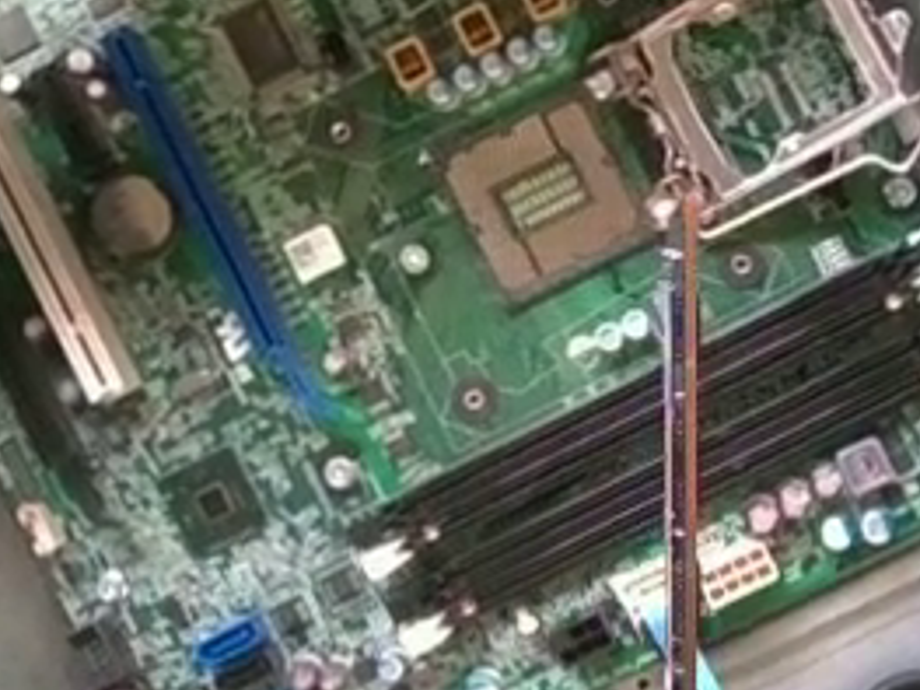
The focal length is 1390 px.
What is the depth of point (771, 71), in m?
0.344
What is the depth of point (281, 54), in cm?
34.6
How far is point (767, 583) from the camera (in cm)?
33.9
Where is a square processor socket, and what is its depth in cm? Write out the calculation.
Pixel: (540, 187)
Opposite edges: (511, 127), (583, 271)
Apparent span = √((583 - 511)² + (271 - 127)²) = 161 px
Actual span ≈ 4.0 cm
Depth = focal length · actual span / apparent span = 1390 · 4.0 / 161 = 34.5 cm
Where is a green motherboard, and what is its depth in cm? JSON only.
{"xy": [253, 180], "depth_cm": 35.0}
